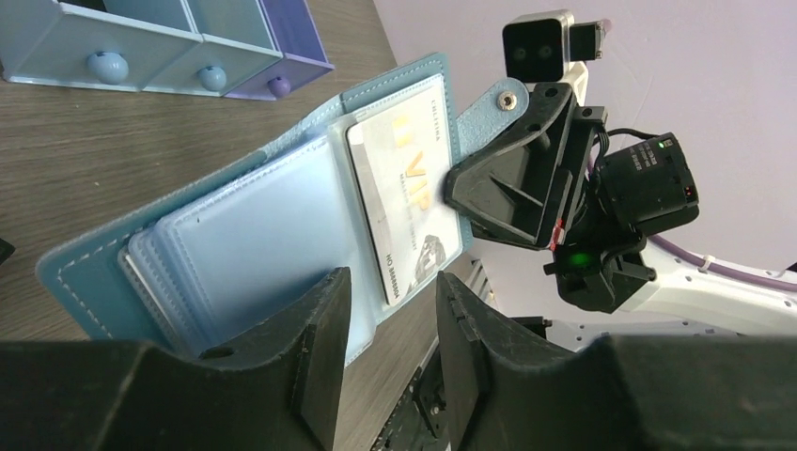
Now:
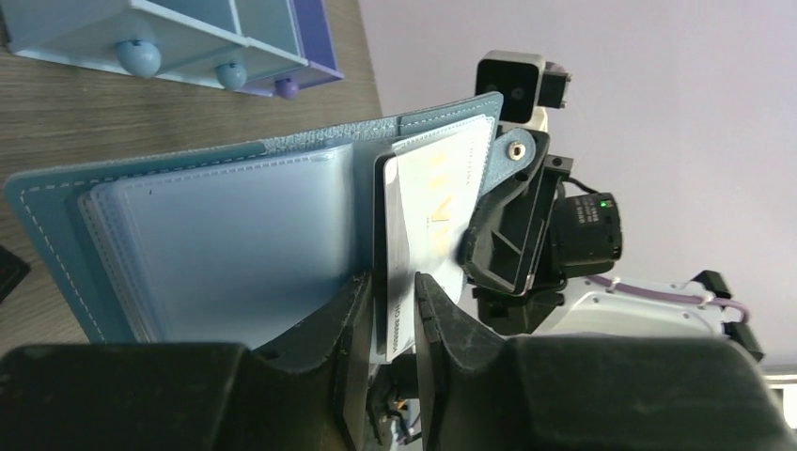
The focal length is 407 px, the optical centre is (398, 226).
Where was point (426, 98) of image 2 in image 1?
[455, 85]
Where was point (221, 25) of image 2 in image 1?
[174, 25]
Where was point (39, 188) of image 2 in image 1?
moved
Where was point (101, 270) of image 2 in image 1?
moved
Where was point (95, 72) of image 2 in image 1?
[86, 91]
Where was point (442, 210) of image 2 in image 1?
moved
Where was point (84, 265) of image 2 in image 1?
moved
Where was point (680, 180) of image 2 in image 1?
[766, 120]
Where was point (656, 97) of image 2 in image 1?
[716, 30]
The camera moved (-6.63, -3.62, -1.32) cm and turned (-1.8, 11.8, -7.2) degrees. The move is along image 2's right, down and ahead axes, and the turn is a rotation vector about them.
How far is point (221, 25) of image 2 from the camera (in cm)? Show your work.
In image 1: (174, 25)
Lens distortion: small
Without the rotation = (174, 25) rotated by (1.8, -11.8, 7.2) degrees = (78, -59)
Parallax in x = 78 - 221 = -143 px
Pixels from centre = 78 - 398 = -320 px
Depth = (focal length × move right - pixels from centre × move ahead) / parallax = (407 × (-6.63) - (-320) × (-1.32)) / (-143) = (-2698.41 - 422.4) / (-143) = -3120.81 / (-143) = 21.8 cm
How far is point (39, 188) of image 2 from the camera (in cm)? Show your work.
In image 1: it moved, so can't triangulate
Estimated depth ≈ 9.8 cm
